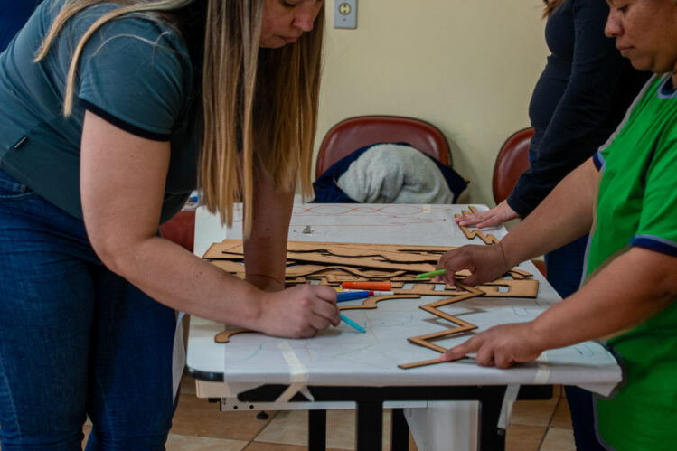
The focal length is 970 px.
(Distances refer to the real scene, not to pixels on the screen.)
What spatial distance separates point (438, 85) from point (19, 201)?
2.36 meters

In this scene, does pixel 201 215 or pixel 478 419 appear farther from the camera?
pixel 201 215

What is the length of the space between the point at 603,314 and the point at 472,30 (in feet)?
7.94

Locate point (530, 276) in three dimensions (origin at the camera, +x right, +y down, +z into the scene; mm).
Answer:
(318, 84, 1633)

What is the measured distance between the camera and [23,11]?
2.84 metres

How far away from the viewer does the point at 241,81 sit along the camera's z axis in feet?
4.10

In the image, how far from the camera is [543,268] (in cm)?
278

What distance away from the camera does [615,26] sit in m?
1.24

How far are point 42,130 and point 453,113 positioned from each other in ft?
7.81

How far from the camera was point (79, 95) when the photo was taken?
3.80 feet

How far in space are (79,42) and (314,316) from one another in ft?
1.48

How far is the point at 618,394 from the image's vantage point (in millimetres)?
1250

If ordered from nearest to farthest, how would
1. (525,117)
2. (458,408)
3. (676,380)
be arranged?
(676,380) → (458,408) → (525,117)

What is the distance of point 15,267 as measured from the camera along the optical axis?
1339 millimetres

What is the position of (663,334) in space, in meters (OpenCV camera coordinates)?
(0.40, 0.13, 1.21)

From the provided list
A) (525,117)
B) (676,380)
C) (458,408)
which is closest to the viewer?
(676,380)

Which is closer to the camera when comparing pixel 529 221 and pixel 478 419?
pixel 478 419

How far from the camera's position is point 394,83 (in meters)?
3.52

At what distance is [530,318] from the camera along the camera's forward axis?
4.54 feet

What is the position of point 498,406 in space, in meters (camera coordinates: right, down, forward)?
(0.21, 0.23, 1.26)

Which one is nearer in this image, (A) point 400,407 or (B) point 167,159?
(B) point 167,159

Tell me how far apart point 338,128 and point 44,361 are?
2238mm

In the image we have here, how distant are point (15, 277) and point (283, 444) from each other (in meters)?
1.53
